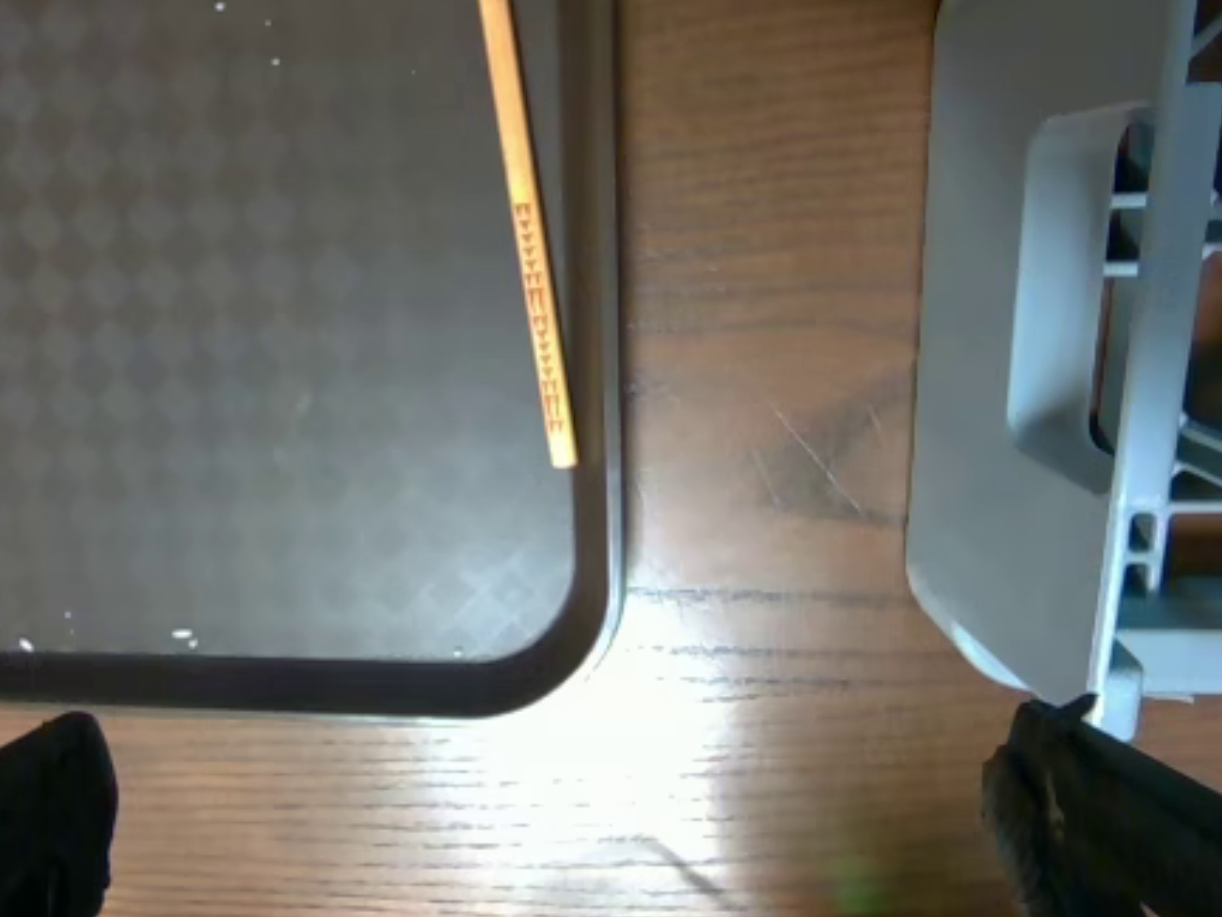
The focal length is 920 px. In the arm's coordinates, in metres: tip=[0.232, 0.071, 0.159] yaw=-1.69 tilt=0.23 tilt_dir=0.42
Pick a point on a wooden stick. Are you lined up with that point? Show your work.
Wooden stick: at (517, 97)
Going straight down, the gripper lands at: (612, 446)
Offset right in the picture ≈ -0.027 m
Offset up in the picture ≈ 0.092 m
Picture right, in the arm's axes = (cos(yaw), sin(yaw)) = (cos(-1.69), sin(-1.69)) = (-0.119, -0.993)
Picture up, in the arm's axes = (-sin(yaw), cos(yaw)) = (0.993, -0.119)
Move = offset right × picture right + offset up × picture up = -0.027 × (-0.119, -0.993) + 0.092 × (0.993, -0.119) = (0.095, 0.016) m
New position = tip + move = (0.232, 0.071) + (0.095, 0.016) = (0.327, 0.087) m
Distance to move = √(0.095² + 0.016²) = 0.096 m
Lined up (within 0.02 m)? 0.096 ≥ 0.02, so no
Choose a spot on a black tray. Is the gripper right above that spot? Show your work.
Black tray: at (83, 317)
Going straight down, the gripper lands at: (612, 446)
Offset right in the picture ≈ -0.157 m
Offset up in the picture ≈ 0.034 m
Picture right, in the arm's axes = (cos(yaw), sin(yaw)) = (cos(-1.69), sin(-1.69)) = (-0.119, -0.993)
Picture up, in the arm's axes = (-sin(yaw), cos(yaw)) = (0.993, -0.119)
Move = offset right × picture right + offset up × picture up = -0.157 × (-0.119, -0.993) + 0.034 × (0.993, -0.119) = (0.052, 0.152) m
New position = tip + move = (0.232, 0.071) + (0.052, 0.152) = (0.284, 0.223) m
Distance to move = √(0.052² + 0.152²) = 0.161 m
Lined up (within 0.02 m)? 0.161 ≥ 0.02, so no
